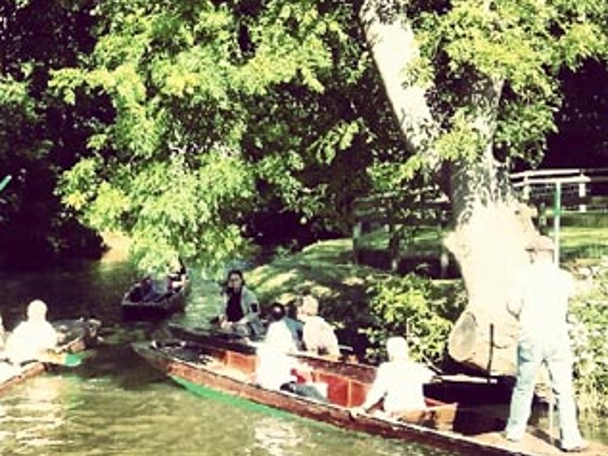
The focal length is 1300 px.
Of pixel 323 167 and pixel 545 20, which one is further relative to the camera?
pixel 323 167

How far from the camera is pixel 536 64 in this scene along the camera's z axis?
1586 cm

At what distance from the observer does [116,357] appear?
22.7m

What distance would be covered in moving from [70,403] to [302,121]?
5520mm

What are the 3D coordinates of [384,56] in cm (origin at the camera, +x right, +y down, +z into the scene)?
(111, -237, 1798)

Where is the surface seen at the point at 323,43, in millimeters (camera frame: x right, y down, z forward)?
(263, -2538, 17850)

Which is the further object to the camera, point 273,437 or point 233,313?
point 233,313

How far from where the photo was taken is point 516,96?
22.4 metres

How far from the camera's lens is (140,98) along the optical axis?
57.0ft

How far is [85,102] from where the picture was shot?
4238 cm

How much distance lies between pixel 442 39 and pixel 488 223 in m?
2.75

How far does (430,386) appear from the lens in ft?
53.3

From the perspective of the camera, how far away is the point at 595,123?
38.5 m

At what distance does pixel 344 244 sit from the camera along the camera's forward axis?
1525 inches

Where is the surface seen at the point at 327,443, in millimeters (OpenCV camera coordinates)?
(273, 2558, 15299)

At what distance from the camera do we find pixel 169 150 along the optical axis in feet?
60.3

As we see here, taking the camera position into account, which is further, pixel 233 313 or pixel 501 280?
pixel 233 313

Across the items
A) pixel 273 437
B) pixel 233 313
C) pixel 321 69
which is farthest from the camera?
pixel 233 313

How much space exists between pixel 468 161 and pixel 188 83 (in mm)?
3939

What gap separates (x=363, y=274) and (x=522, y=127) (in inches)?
290

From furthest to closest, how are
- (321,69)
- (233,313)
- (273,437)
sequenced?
(233,313) > (321,69) > (273,437)

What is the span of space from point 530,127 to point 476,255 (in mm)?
3890

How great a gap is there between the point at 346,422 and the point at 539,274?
3.37 meters
